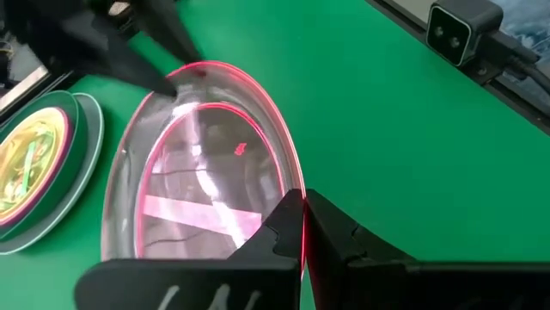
> Camera distance of point column 513, row 114 in millimeters? Roughly is fine. Answer in JSON.
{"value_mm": 201}
> Which of these two is further from the camera: point column 428, row 258, point column 325, row 195? Answer in JSON.
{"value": "point column 325, row 195"}
> Tell me the distance between point column 325, row 195 and point column 193, row 128. I need it in millimeters. Roughly is fine. Answer in JSON.
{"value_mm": 129}
> Straight-line distance, point column 513, row 114 to point column 458, row 27 in millimeters? Roughly is fine. Answer in JSON.
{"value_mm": 75}
> What's the camera depth reading for point column 21, row 213 in millimeters? Roughly is fine. Answer in JSON.
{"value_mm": 361}
> How far apart, point to point, are point column 21, row 213 and point column 204, row 99 in millimeters? Roughly is fine. Answer in JSON.
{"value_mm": 377}
> Which is farther from the spot the photo was taken from, point column 204, row 99 or point column 458, row 27? Answer in JSON.
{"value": "point column 458, row 27"}
